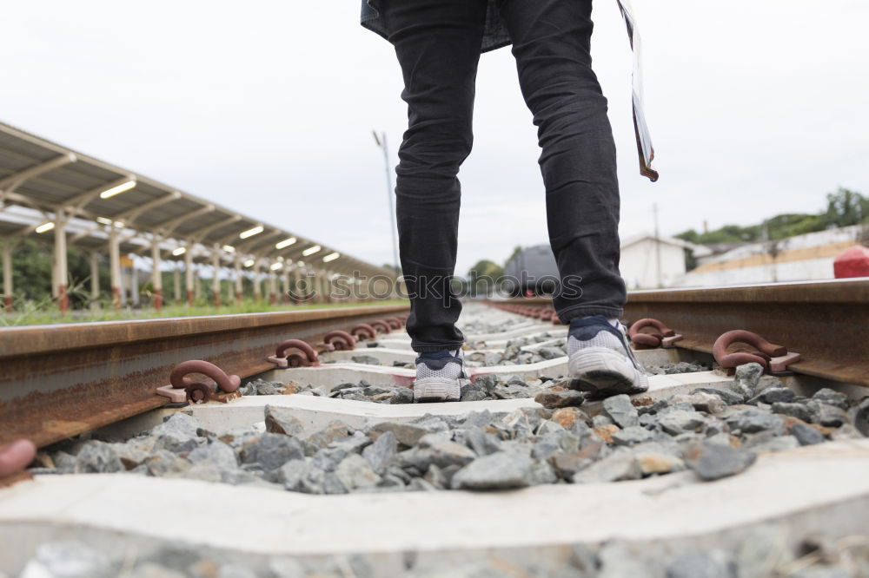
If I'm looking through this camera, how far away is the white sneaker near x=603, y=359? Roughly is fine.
Somewhere near 119 cm.
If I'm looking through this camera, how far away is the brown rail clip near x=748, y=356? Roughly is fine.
Somewhere near 136 cm.
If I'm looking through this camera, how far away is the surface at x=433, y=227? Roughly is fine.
Somewhere near 139 cm.
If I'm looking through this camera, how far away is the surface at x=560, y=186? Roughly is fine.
Somewhere near 125 cm.
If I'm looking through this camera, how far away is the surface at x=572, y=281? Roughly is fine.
Somewhere near 125 cm.
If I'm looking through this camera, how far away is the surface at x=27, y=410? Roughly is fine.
Somewhere near 110 cm.
